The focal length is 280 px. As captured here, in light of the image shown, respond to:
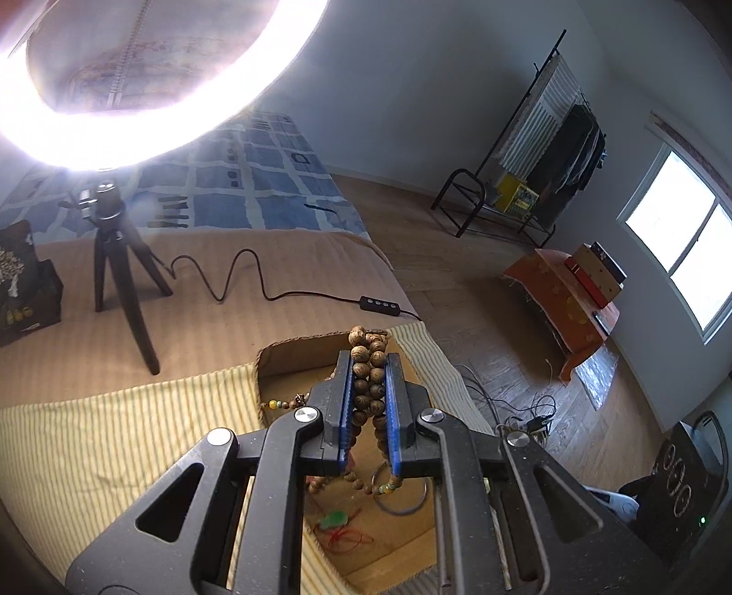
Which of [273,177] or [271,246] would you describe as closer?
[271,246]

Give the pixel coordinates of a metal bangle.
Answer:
(400, 490)

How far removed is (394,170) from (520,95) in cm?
127.4

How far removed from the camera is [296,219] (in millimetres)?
570

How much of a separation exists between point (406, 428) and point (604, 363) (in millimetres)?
2400

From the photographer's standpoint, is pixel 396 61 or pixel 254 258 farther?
pixel 396 61

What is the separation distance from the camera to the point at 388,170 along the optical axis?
5.959 feet

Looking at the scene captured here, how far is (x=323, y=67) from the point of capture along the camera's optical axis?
1115 millimetres

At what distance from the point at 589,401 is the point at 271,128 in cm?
212.0

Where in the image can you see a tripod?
(119, 256)

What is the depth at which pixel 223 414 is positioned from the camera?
0.812 ft

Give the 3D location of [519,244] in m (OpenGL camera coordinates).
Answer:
(1.435, 0.421, -2.367)

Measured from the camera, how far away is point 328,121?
1385mm

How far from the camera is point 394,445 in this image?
0.071 m

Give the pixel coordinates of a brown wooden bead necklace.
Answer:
(366, 384)

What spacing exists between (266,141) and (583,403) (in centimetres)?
192.8

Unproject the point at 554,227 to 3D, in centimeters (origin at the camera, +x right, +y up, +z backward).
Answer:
(198.6, 65.7, -246.3)

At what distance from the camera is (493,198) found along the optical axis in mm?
1799

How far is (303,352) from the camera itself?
0.297m

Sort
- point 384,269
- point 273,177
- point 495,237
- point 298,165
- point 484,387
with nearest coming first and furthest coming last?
point 384,269, point 273,177, point 298,165, point 484,387, point 495,237

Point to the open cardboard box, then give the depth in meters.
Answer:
(293, 352), 0.288 meters
